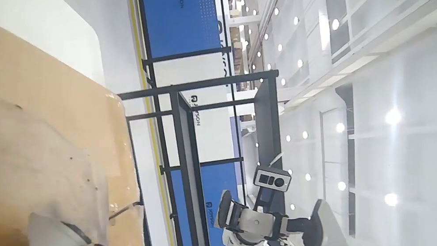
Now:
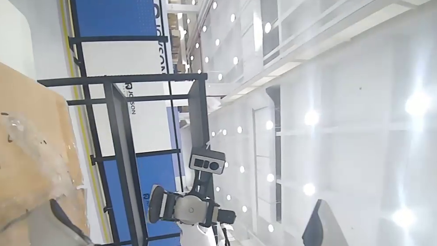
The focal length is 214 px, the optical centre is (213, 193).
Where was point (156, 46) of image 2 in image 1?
[220, 58]
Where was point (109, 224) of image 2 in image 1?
[174, 231]
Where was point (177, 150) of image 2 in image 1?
[240, 159]
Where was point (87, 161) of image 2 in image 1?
[157, 171]
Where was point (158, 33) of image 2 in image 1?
[222, 46]
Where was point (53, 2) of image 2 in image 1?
[128, 29]
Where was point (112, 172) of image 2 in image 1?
[177, 181]
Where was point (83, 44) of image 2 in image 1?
[154, 64]
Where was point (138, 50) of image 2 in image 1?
[202, 65]
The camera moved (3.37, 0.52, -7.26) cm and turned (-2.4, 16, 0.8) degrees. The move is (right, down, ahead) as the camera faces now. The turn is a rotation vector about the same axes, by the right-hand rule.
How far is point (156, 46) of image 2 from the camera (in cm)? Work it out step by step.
Same point in image 1: (220, 58)
Lens distortion: too large to triangulate
Depth by eye ~ 260.8 cm
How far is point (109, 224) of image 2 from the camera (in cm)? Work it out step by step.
Same point in image 1: (174, 231)
Lens distortion: small
With the camera's turn undone = (174, 231) rotated by (2.4, -16, -0.8) degrees = (108, 226)
Disparity in y = 226 - 224 = 2 px, too small to triangulate
Depth by eye ~ 303.2 cm
